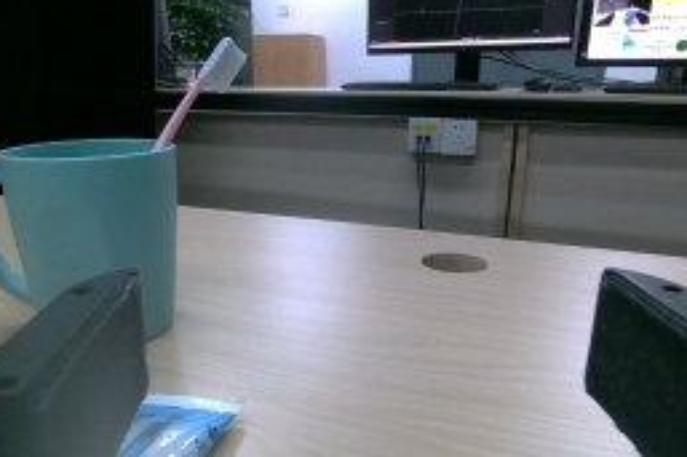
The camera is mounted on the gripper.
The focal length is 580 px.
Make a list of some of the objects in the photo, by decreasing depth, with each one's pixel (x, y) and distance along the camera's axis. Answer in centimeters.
1. white power outlet: [418, 126]; 143.7 cm
2. white power outlet: [455, 137]; 141.7 cm

